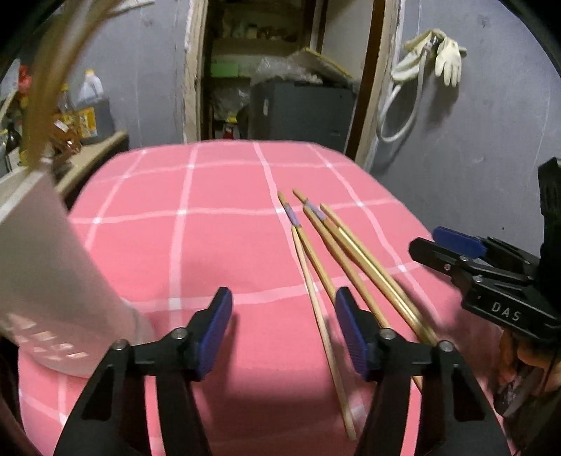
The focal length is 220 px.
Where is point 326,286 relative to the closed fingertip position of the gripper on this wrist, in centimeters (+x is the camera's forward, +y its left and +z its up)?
(3.9, -3.7, -0.6)

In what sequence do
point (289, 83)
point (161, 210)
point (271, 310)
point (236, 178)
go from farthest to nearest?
point (289, 83) → point (236, 178) → point (161, 210) → point (271, 310)

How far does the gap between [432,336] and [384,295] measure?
0.06m

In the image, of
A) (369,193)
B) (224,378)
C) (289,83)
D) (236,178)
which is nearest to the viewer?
(224,378)

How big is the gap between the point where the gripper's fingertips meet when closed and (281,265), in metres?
0.05

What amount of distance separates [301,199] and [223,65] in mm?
1724

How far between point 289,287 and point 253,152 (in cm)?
25.1

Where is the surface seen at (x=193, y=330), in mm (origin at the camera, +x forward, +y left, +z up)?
(80, 38, -40)

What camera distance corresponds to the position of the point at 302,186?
278 mm

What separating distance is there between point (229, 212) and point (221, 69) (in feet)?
5.66

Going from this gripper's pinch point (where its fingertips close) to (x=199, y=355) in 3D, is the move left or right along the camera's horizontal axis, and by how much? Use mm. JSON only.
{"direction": "left", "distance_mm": 30}

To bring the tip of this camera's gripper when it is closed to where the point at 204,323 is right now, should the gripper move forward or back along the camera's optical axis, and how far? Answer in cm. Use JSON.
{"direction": "back", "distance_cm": 4.6}

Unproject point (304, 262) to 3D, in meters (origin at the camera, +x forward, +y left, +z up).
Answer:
(0.185, -0.020, -0.022)

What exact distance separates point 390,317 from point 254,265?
0.400 feet

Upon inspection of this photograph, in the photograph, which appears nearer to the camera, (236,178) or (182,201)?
(182,201)

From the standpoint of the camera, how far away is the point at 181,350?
0.225 ft

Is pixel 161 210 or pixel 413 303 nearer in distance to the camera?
pixel 413 303

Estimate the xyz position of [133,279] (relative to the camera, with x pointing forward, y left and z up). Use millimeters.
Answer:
(145, 122, -35)

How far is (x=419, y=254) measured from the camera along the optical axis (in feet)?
0.46

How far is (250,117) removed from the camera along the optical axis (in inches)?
51.51

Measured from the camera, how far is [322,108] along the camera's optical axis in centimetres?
101.1

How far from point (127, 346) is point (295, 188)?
24.5 cm

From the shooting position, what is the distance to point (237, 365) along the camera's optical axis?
11.7 centimetres

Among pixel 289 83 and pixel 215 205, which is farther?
pixel 289 83

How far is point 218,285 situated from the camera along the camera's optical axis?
0.518 feet

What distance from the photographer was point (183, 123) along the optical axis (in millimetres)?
586

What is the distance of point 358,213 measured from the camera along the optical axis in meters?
0.25
